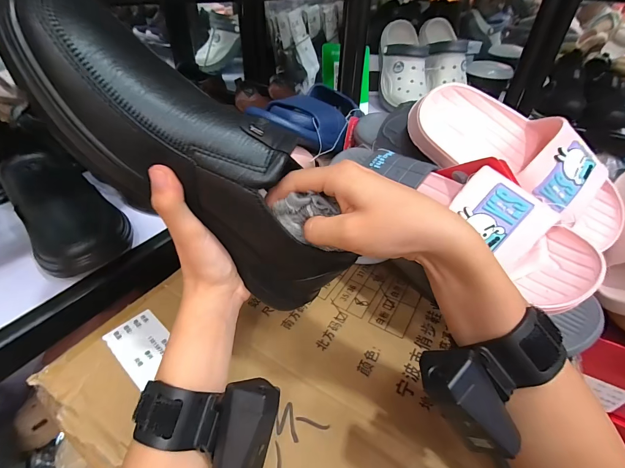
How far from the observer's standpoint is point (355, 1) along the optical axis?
1.842 feet

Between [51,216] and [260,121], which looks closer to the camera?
[260,121]

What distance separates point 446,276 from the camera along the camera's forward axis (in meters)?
0.203

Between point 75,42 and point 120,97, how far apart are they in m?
0.032

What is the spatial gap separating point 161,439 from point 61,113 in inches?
8.06

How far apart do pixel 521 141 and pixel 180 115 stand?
1.121 ft

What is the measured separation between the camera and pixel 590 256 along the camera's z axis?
262mm

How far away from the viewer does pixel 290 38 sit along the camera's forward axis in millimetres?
798

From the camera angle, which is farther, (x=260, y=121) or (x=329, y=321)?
(x=329, y=321)

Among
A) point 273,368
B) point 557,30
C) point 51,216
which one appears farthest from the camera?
point 557,30

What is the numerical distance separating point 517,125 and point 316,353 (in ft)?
1.084

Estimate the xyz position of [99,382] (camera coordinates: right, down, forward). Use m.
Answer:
(-0.195, 0.137, 0.287)

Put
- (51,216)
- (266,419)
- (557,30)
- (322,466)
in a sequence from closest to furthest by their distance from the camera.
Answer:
(266,419) < (322,466) < (51,216) < (557,30)

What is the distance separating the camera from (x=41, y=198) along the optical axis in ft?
1.166

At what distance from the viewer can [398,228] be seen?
0.187 m

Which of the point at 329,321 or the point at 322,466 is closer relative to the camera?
the point at 322,466

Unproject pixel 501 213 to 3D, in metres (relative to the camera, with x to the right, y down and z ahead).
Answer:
(0.162, -0.018, 0.269)

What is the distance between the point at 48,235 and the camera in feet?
1.137

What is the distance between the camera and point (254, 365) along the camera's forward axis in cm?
31.8

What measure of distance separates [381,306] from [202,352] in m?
0.230

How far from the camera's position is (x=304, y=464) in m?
0.254

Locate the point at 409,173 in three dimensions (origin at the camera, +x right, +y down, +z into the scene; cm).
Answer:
(10.7, -6.7, 34.6)

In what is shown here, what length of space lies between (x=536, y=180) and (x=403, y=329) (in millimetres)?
202
